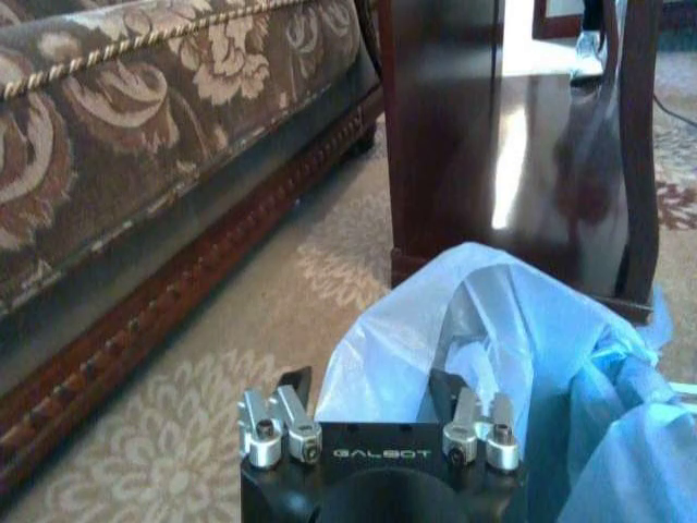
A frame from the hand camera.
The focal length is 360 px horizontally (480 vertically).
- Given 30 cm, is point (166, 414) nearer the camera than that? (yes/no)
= No
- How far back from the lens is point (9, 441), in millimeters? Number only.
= 476
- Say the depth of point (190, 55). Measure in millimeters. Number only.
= 590
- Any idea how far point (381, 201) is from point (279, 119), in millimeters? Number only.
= 408
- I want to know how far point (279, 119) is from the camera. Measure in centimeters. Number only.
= 76.1
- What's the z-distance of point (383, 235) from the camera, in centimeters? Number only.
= 94.9
